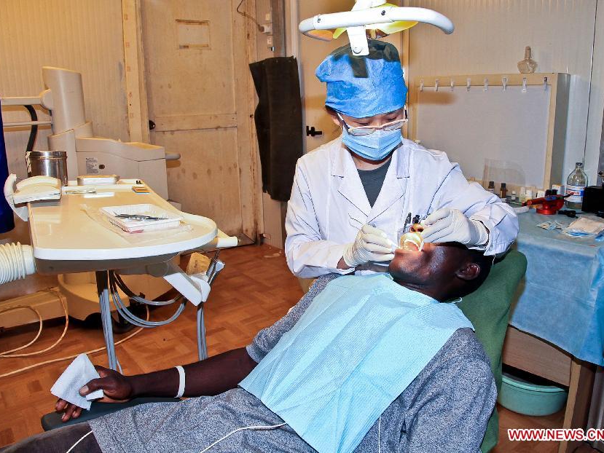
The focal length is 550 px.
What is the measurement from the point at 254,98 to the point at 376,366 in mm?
3421

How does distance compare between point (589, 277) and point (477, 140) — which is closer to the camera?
point (589, 277)

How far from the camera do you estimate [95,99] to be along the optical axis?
11.8 ft

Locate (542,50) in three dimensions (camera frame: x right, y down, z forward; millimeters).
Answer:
(1041, -762, 2372)

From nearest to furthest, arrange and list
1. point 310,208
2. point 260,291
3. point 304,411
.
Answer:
1. point 304,411
2. point 310,208
3. point 260,291

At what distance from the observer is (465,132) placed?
268 cm

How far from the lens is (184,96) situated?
13.3ft

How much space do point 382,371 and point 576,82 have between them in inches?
67.4

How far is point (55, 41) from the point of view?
336 cm

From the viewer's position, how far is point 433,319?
123 centimetres

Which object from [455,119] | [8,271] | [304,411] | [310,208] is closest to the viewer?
[304,411]

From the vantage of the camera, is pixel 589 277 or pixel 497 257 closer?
pixel 497 257

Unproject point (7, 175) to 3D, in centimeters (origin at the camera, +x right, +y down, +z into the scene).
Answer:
(-141, -24, 260)

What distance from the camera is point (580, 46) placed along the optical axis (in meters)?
2.24

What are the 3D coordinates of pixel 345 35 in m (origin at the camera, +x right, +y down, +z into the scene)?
(0.26, -1.13, 3.22)

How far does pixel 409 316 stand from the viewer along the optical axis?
4.14 ft

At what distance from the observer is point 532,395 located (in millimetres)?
2125

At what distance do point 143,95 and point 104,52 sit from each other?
37cm

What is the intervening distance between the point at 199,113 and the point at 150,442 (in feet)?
10.8

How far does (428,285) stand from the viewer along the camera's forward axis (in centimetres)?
128

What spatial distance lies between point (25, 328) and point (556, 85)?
2958mm

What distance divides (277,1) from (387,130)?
2.76 m
